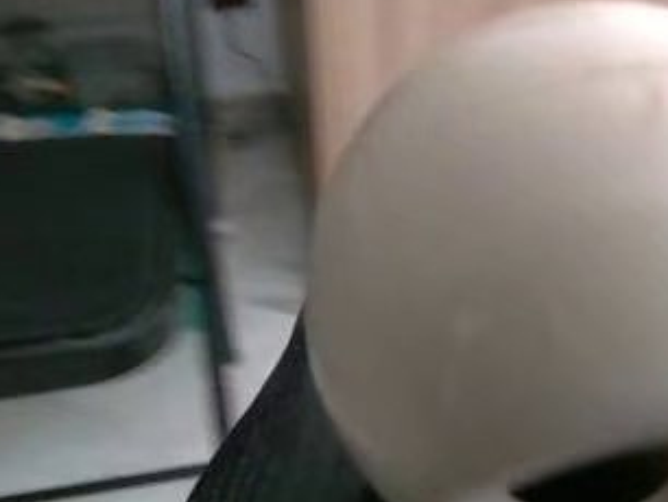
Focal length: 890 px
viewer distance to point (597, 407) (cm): 5
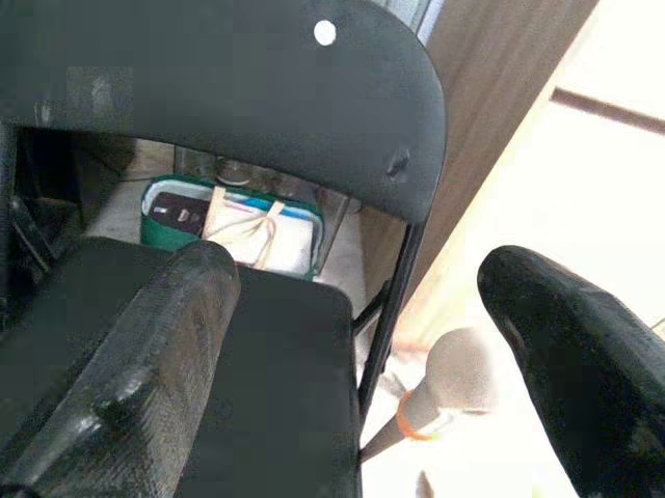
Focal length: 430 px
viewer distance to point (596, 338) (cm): 6
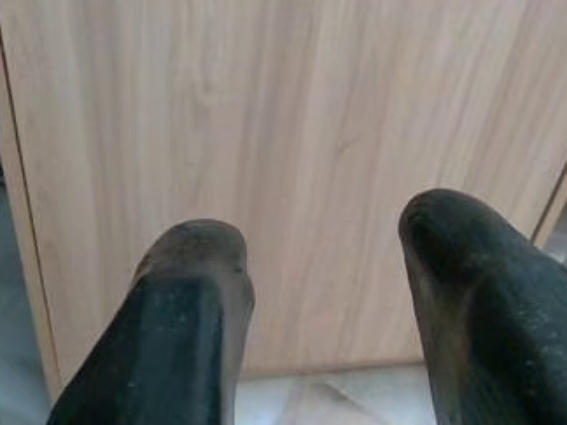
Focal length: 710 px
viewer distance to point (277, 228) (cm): 71
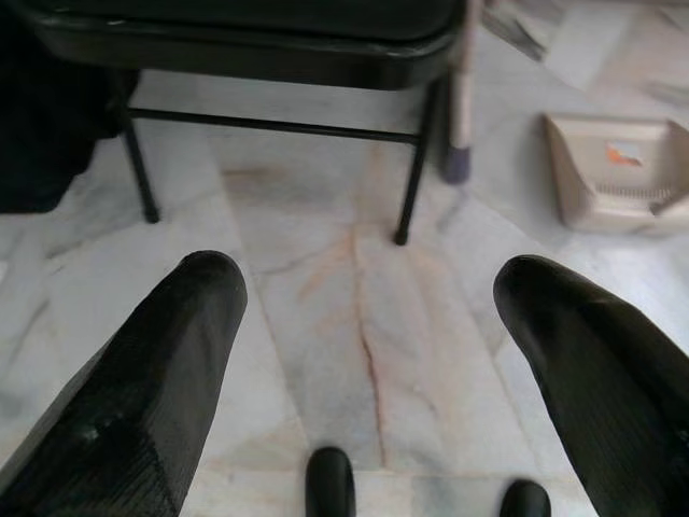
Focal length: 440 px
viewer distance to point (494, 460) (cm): 62
